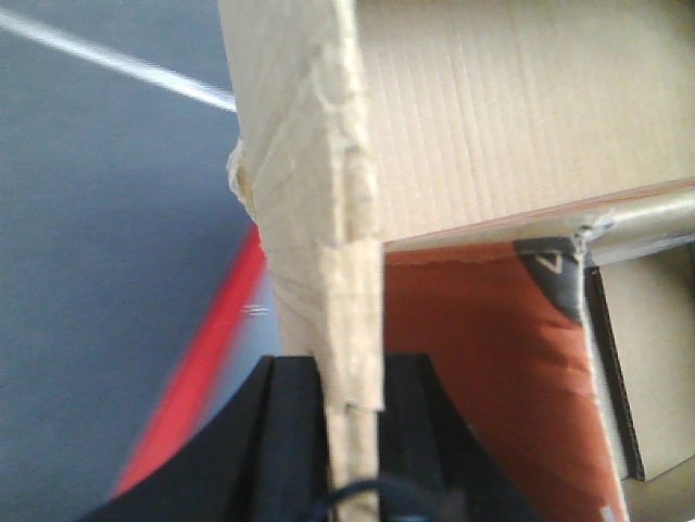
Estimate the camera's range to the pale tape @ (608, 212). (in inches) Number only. 4.5
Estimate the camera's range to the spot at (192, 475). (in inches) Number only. 2.9
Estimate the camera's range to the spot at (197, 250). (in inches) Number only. 24.4
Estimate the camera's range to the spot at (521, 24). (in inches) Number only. 12.1
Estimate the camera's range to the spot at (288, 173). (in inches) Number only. 4.5
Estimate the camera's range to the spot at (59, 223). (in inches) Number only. 23.4
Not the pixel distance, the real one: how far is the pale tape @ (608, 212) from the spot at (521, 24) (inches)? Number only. 9.0
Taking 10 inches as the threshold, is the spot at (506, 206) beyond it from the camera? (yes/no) Yes
